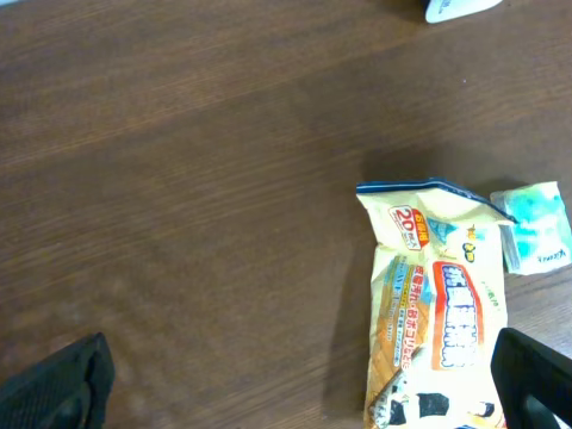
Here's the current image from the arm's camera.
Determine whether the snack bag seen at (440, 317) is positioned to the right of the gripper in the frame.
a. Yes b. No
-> a
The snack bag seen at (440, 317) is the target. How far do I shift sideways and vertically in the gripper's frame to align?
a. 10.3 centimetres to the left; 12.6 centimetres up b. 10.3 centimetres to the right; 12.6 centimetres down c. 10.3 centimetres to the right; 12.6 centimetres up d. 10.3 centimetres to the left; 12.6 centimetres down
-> b
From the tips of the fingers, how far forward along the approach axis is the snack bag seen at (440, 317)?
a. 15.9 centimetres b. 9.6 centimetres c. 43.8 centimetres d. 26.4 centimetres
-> a
